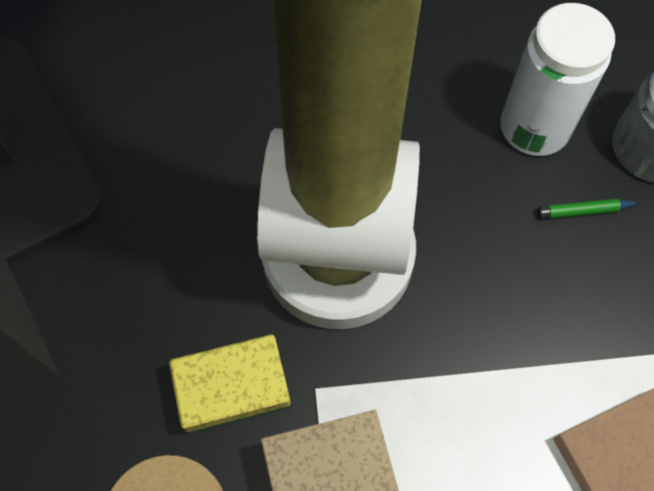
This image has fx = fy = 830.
the jar at (557, 78) distance from viewpoint ... 643 mm
the sponge at (229, 384) depth (from camera) ... 645 mm
estimated 3D distance, point (638, 113) to the sponge at (229, 384) ... 404 mm
est. distance the marker at (583, 208) to the jar at (557, 78) ... 133 mm
3D distance between point (20, 186) and point (96, 329) ... 151 mm
estimated depth of the marker at (583, 208) ... 721 mm
